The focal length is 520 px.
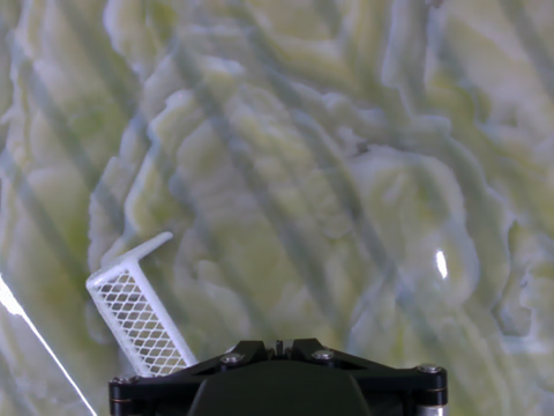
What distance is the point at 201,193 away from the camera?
11.65 inches

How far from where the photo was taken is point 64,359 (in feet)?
1.05

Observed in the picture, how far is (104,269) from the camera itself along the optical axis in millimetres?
297

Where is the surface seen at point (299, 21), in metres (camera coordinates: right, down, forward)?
(0.012, -0.098, 0.276)

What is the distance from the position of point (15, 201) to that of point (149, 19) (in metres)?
0.13

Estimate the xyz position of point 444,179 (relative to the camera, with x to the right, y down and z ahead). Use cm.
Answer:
(9.0, -1.5, 27.9)

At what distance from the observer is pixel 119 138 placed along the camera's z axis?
0.974 ft

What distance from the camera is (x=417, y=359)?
0.973 feet

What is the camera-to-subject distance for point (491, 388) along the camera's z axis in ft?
0.96

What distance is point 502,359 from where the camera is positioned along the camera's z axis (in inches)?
11.44

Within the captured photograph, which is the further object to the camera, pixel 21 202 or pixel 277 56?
pixel 21 202

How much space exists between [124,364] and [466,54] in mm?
261

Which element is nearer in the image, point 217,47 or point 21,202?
point 217,47

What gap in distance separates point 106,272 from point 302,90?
14.7 centimetres

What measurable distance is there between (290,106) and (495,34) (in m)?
0.11

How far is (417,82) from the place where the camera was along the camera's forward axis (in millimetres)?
273

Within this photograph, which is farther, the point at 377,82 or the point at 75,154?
the point at 75,154

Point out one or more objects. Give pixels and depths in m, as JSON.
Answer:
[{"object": "goal", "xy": [140, 314], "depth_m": 0.294}]
